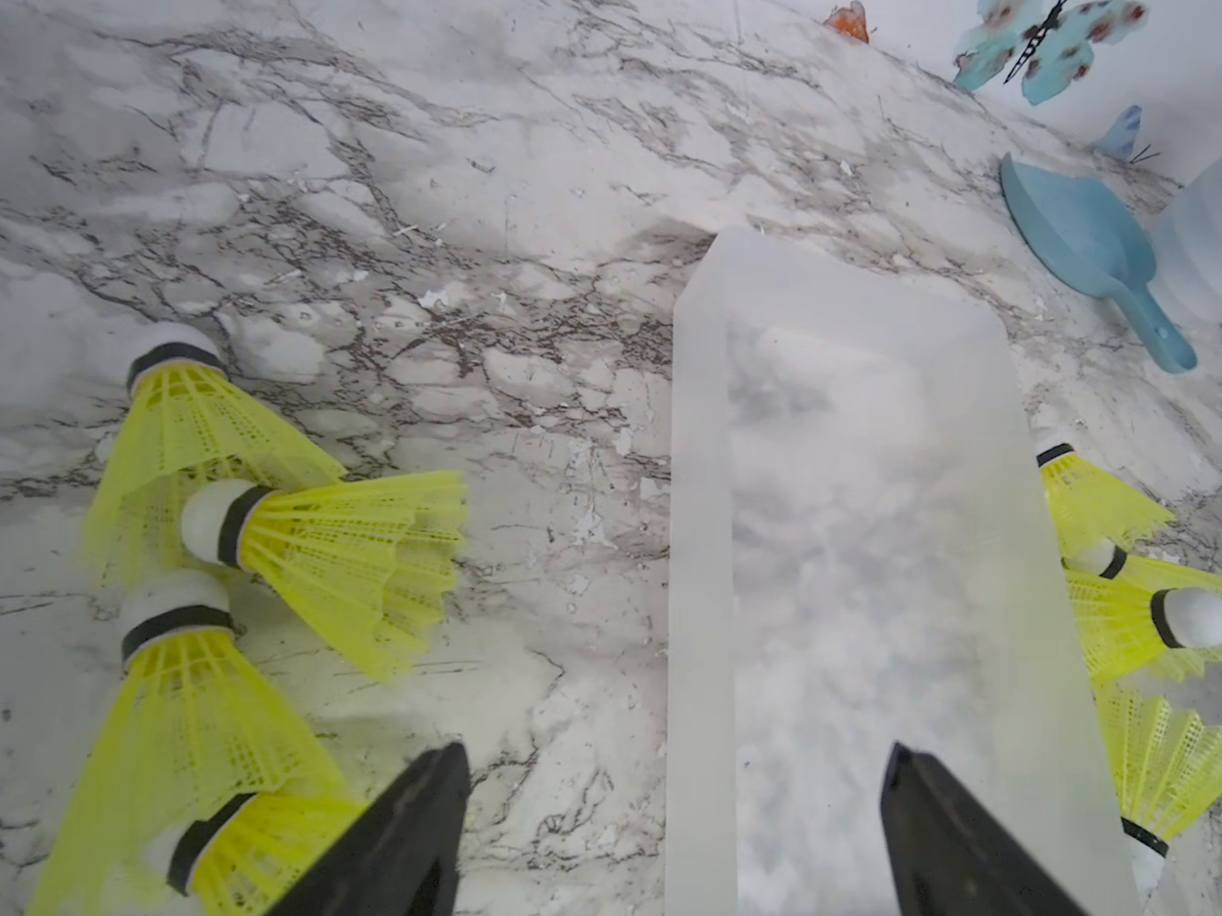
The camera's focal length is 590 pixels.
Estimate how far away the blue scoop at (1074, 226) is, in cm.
43.3
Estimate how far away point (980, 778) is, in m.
0.274
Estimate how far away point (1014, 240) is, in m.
0.455
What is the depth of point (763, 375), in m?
0.311
